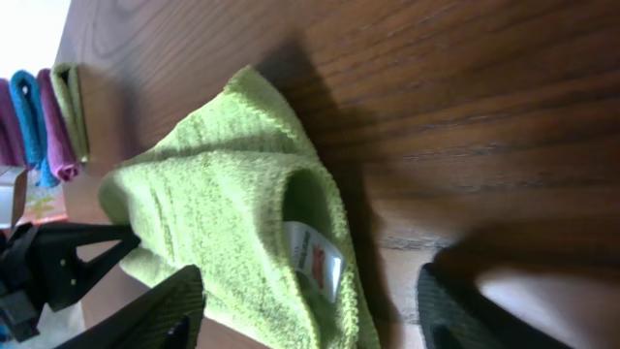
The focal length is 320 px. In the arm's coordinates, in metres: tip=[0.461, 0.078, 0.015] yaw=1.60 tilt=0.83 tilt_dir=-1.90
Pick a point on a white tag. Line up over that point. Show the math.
White tag: pixel (315, 256)
Going straight down, the gripper lands at: (336, 273)
Offset right in the picture ≈ -0.009 m
Offset up in the picture ≈ 0.003 m
Picture right, in the arm's axes = (cos(yaw), sin(yaw)) = (cos(1.60), sin(1.60)) = (-0.029, 1.000)
Picture up, in the arm's axes = (-sin(yaw), cos(yaw)) = (-1.000, -0.029)
Move = offset right × picture right + offset up × picture up = -0.009 × (-0.029, 1.000) + 0.003 × (-1.000, -0.029) = (-0.003, -0.009) m
Target = tip + move = (0.461, 0.078) + (-0.003, -0.009) = (0.458, 0.069) m
Length of the move = √((-0.003)² + (-0.009)²) = 0.009 m
Lined up before moving (within 0.02 m)? 0.009 < 0.02, so yes
